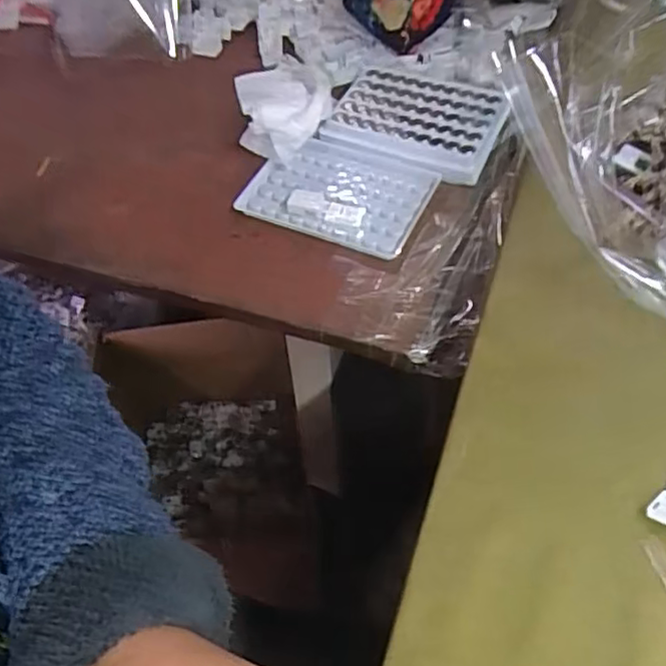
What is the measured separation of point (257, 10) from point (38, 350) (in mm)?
422

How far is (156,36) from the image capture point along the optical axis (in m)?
0.595

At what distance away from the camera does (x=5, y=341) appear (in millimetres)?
322

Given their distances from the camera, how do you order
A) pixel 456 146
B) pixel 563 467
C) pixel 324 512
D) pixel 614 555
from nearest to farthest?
pixel 614 555 < pixel 563 467 < pixel 456 146 < pixel 324 512

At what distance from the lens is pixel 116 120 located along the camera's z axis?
22.41 inches

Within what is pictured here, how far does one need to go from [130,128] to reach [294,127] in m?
0.158

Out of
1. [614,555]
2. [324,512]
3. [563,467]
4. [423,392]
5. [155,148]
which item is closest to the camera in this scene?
[614,555]

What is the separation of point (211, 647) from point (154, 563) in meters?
0.037

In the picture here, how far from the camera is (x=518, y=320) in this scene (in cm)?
37.0

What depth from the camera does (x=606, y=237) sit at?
0.358 meters

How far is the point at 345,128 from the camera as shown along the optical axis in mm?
511

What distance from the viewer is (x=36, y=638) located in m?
0.218

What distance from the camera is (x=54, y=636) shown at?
8.48 inches

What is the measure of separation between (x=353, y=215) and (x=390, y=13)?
17.8 centimetres

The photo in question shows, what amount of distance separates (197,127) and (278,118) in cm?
8.4

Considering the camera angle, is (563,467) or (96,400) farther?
(96,400)

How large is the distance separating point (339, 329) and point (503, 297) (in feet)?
0.343

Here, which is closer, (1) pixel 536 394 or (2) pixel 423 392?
(1) pixel 536 394

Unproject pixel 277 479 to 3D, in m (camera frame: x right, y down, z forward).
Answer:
(-0.089, 0.238, 1.048)

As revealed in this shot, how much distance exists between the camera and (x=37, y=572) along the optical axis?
0.804 ft

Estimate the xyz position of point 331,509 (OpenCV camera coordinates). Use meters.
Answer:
(-0.001, 0.233, 0.848)

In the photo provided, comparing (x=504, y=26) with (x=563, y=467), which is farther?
(x=504, y=26)

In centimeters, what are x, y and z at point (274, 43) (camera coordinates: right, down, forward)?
(-5.0, -25.2, 60.5)
